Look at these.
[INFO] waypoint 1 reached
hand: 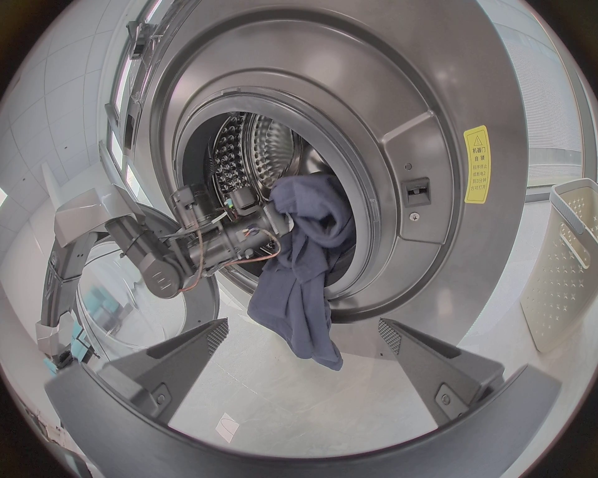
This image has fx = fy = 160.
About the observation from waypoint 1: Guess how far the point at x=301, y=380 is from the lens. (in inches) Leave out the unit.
15.5
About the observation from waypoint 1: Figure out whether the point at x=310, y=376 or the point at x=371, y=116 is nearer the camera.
point at x=371, y=116
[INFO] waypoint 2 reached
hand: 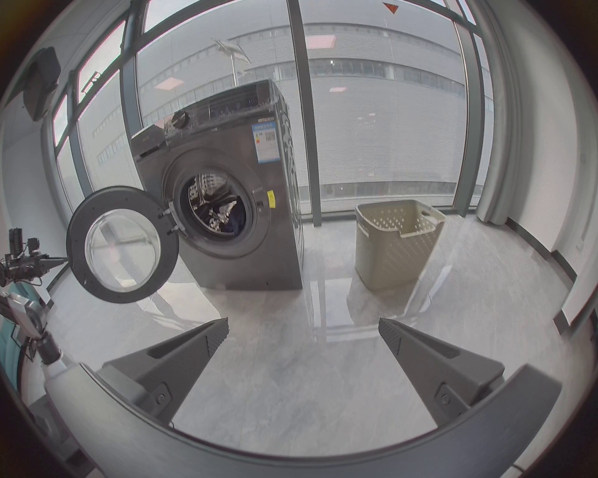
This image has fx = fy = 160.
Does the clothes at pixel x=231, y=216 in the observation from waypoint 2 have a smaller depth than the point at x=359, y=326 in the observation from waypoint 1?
no
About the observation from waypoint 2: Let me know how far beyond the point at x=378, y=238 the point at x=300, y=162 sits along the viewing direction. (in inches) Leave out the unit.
20.8
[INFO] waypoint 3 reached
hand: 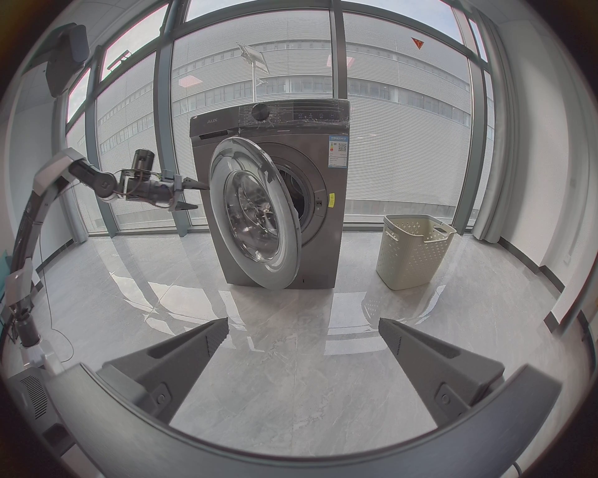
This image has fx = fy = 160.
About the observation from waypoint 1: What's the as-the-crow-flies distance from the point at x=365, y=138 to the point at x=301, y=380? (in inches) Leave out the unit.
23.1
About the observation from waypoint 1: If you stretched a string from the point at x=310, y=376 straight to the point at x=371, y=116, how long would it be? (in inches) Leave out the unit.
23.2
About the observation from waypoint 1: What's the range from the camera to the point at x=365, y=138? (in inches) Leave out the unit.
3.9
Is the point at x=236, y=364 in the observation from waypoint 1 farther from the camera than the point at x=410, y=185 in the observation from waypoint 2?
no
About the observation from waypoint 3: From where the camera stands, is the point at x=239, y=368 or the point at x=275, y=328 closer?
point at x=239, y=368
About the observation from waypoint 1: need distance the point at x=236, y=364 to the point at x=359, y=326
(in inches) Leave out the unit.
21.8
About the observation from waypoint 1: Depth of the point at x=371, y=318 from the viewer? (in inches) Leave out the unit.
9.0
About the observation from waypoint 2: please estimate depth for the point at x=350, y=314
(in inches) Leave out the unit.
25.0
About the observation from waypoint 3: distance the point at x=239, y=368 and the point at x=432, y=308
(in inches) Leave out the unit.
36.5
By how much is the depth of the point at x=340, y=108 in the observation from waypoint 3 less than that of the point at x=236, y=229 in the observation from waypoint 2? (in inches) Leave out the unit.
8.6
